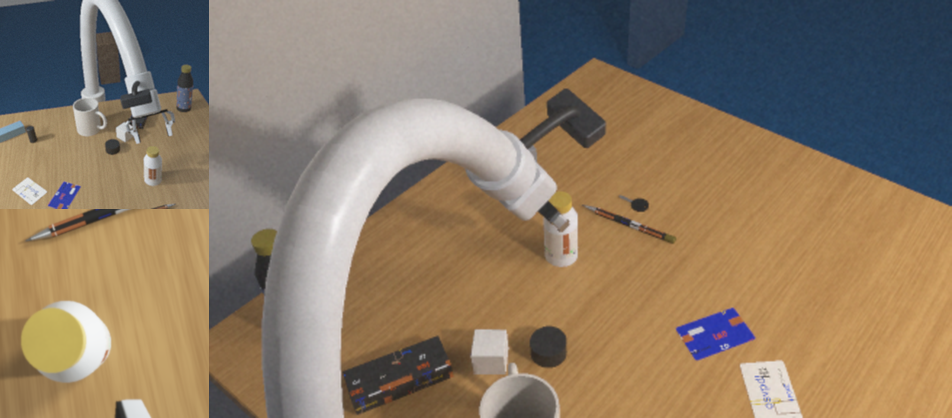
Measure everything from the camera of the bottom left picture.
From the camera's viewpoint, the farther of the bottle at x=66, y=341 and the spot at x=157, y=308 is the spot at x=157, y=308.
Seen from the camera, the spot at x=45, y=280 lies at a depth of 0.250 m.
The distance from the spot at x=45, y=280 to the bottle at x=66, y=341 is 0.123 m.
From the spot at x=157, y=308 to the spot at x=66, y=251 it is 0.089 m.
